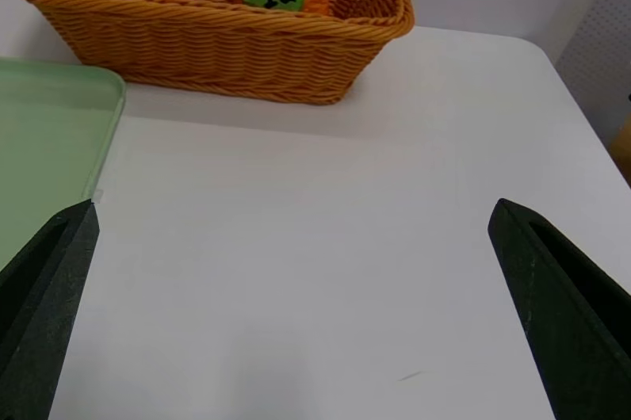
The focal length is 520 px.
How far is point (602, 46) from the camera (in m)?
1.346
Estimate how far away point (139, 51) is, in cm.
39.9
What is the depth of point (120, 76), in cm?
43.0
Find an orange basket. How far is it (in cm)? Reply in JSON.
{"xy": [213, 46], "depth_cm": 38.7}
